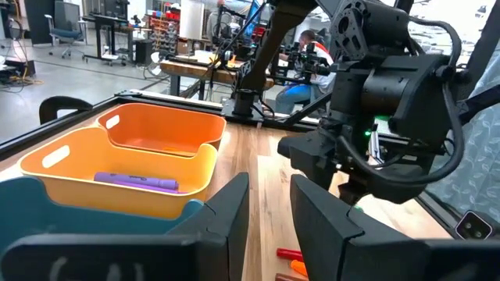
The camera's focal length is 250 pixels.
Would moving the gripper to the right take it toward the purple marker seen at 166,186? Return a boolean. false
Does the purple marker seen at 166,186 appear to the left or to the right of the orange marker seen at 298,265 in the frame? left
Which way must the purple marker seen at 166,186 move to reach the orange bin seen at 82,154, left or right? left
Quick one: down or up in the image to get the gripper lined up with the orange marker seen at 298,265? down
To get the orange bin seen at 82,154 onto the orange marker seen at 298,265, is the required image direction down or up? down
Picture the gripper moving 16 in forward the way it points: would its fingertips end up past the orange bin seen at 82,154? Return a boolean. true
